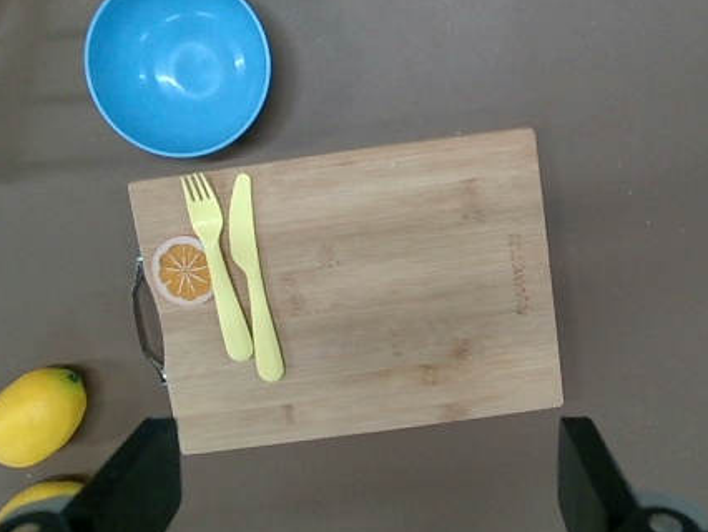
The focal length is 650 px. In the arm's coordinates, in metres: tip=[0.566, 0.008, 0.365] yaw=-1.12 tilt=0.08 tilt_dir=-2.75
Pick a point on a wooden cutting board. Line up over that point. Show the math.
Wooden cutting board: at (373, 281)
Where the gripper would land: (400, 192)
Error right in the image ≈ -0.023 m
Error up in the image ≈ -0.073 m
Image right, in the arm's axes = (cos(yaw), sin(yaw)) = (cos(-1.12), sin(-1.12)) = (0.436, -0.900)
Image up, in the arm's axes = (-sin(yaw), cos(yaw)) = (0.900, 0.436)
Move = error right × image right + error up × image up = -0.023 × (0.436, -0.900) + (-0.073) × (0.900, 0.436) = (-0.076, -0.011) m
Target = tip + move = (0.566, 0.008) + (-0.076, -0.011) = (0.490, -0.003) m
Length of the move = √((-0.076)² + (-0.011)²) = 0.077 m
Lined up before moving (within 0.02 m)? 0.077 ≥ 0.02, so no
